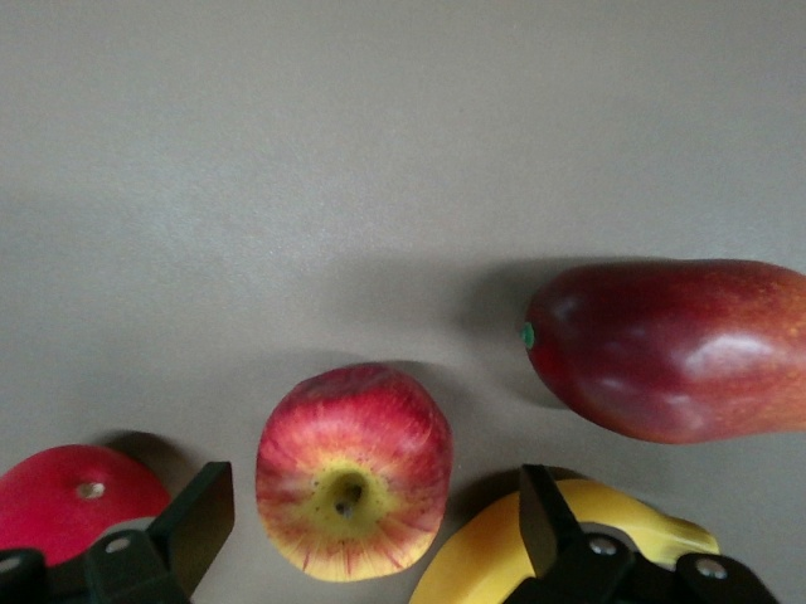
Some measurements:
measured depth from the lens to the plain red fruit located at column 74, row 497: 17 cm
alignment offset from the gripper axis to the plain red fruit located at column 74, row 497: left by 11 cm; down by 0 cm
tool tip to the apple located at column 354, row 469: 2 cm
